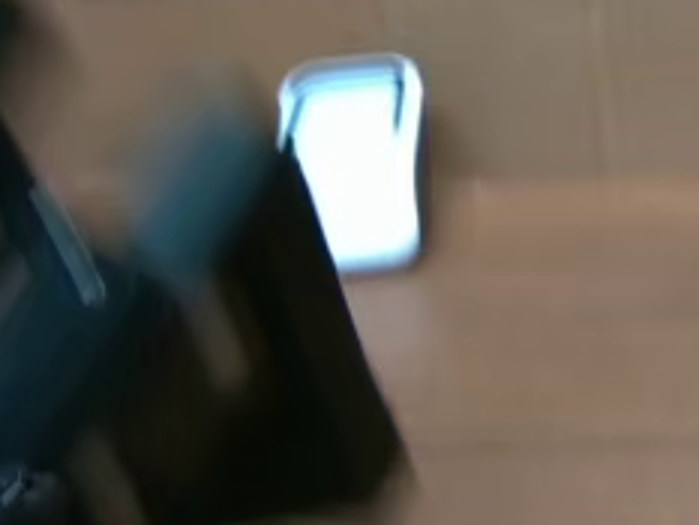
Operator: Compute the depth of the point at (208, 265) in camera coordinates.
Robot: 5.1 inches
Operator: Checking: how far is the point at (454, 154) from my camera right now?
Robot: 27.1 inches
Operator: 60 inches — is the point at (187, 25) closer than that to the camera? True or false?
Robot: true
Operator: between the point at (373, 193) and the point at (250, 385) which is further from camera
Robot: the point at (373, 193)
Operator: Give me the depth of the point at (580, 202).
Robot: 23.8 inches
Operator: Along the viewing direction, how far away is the point at (454, 178)?
Robot: 26.7 inches
Operator: What is the Euclidean distance between the point at (580, 202) and the point at (187, 25)?
Robot: 12.8 inches
Operator: Roughly how far is the point at (250, 385) from the point at (208, 265) in the actual scene?
Robot: 0.9 inches
